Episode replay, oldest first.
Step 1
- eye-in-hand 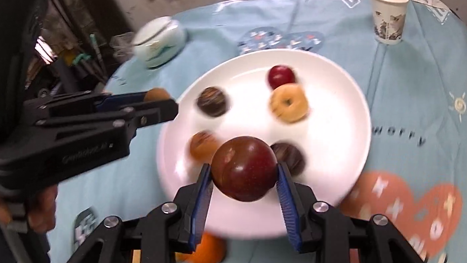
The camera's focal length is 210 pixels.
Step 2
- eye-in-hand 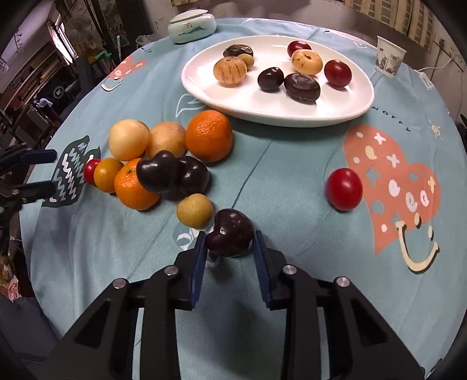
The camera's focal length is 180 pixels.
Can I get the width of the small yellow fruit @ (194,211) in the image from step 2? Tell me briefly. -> Best guess: 2.6 cm.
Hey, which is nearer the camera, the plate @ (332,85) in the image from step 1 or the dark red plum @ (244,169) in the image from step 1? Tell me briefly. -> I'd say the dark red plum.
